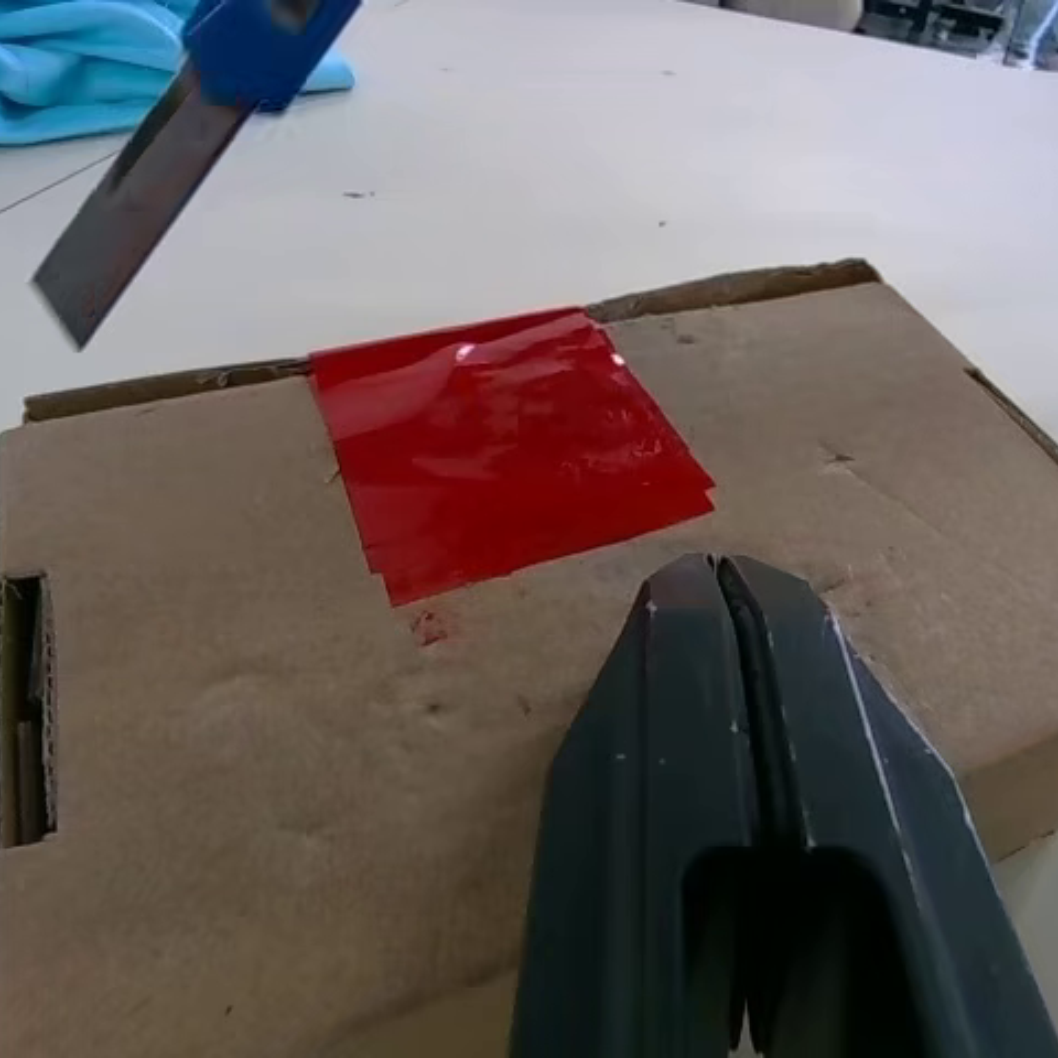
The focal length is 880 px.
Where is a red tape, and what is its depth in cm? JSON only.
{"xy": [505, 446], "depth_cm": 12.4}
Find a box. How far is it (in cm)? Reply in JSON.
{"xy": [270, 776], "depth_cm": 8.7}
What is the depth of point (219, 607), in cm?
10.1
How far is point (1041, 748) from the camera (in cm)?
9.7
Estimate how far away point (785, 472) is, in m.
0.125
